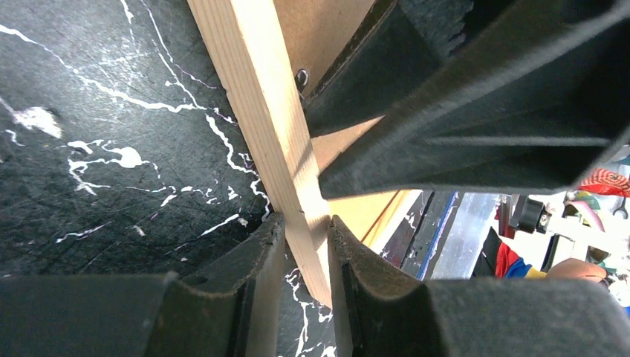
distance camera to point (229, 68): 100mm
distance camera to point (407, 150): 84mm
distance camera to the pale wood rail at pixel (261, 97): 100mm
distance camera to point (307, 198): 131mm
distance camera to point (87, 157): 84mm
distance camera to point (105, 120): 85mm
